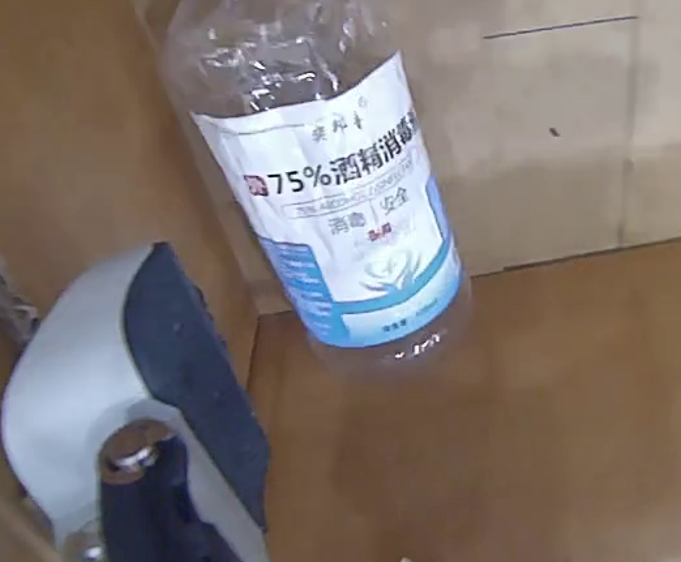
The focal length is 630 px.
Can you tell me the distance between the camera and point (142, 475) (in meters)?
0.092

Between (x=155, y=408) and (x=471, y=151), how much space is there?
187mm

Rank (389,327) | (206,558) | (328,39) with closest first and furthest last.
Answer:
(206,558) < (328,39) < (389,327)

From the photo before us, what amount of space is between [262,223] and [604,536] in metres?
0.142

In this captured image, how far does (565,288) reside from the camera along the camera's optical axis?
24.8 centimetres

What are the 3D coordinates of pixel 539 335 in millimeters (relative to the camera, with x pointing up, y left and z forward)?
(-21, -75, 231)

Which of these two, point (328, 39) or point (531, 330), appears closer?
point (328, 39)

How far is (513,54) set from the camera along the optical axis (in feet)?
0.759

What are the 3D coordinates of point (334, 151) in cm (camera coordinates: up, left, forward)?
(3.8, 0.2, 18.8)

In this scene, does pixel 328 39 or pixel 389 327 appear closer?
pixel 328 39

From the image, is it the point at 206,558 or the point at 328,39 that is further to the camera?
the point at 328,39

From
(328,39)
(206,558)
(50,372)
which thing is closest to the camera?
(206,558)

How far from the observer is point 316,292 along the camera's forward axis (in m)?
0.221

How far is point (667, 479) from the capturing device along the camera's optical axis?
0.570 feet

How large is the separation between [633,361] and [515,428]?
2.08 inches

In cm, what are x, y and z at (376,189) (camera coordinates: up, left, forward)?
(2.8, -1.1, 19.7)

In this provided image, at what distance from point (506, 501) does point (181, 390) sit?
0.114m

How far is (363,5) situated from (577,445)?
0.487 feet

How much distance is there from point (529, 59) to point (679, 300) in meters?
0.115

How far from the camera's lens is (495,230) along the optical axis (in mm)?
274

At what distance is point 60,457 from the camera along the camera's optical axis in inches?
4.08

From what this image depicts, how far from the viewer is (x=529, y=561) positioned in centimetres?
16.8

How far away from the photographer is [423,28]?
226mm
